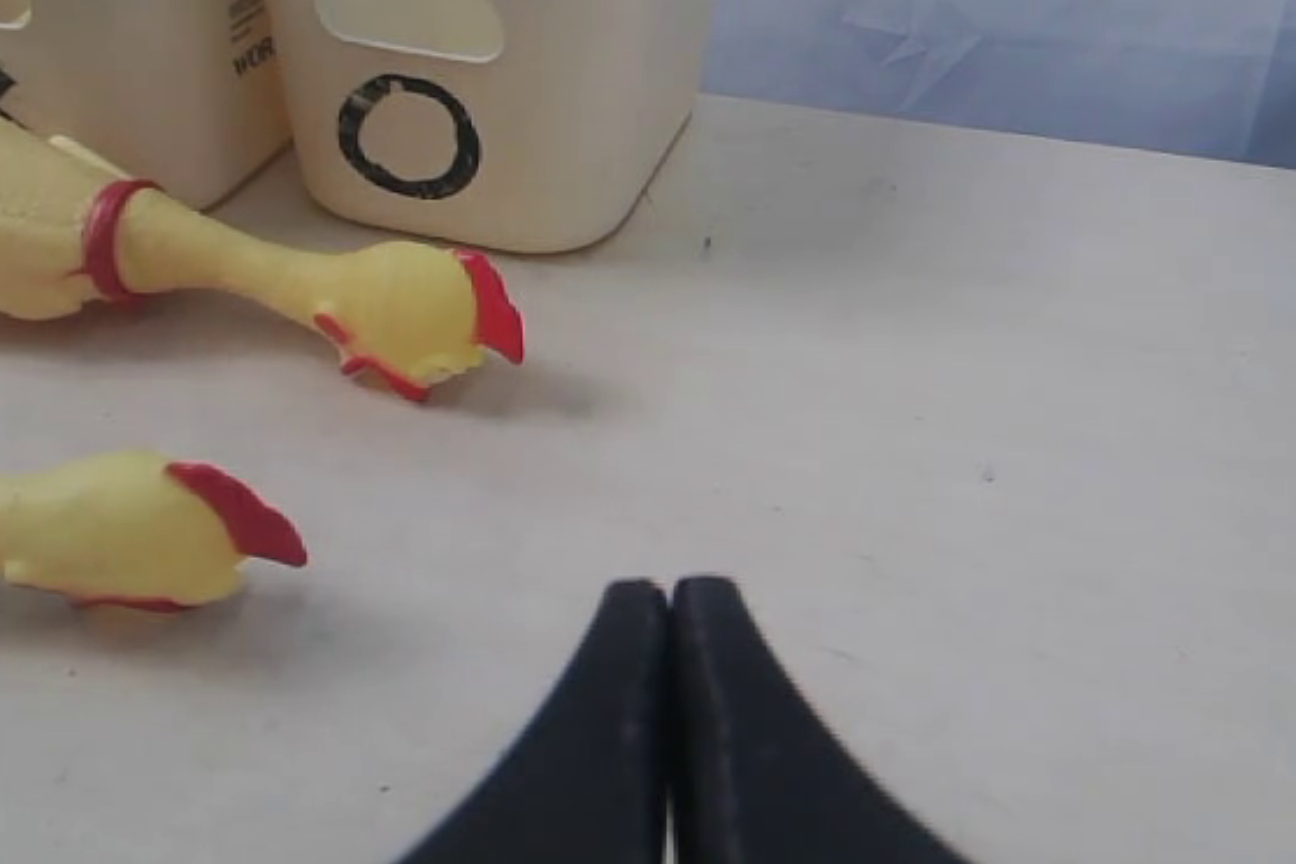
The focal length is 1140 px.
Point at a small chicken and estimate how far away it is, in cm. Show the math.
Pixel: (133, 530)
Opposite edges: (119, 454), (119, 605)
Span in the image = 605 - 454 = 151 px
Actual span: about 4.1 cm
Distance from the camera = focal length * actual span / span in the image = 1140 * 4.1 / 151 = 31.0 cm
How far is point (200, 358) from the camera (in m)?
0.439
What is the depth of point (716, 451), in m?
0.414
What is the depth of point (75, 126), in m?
0.473
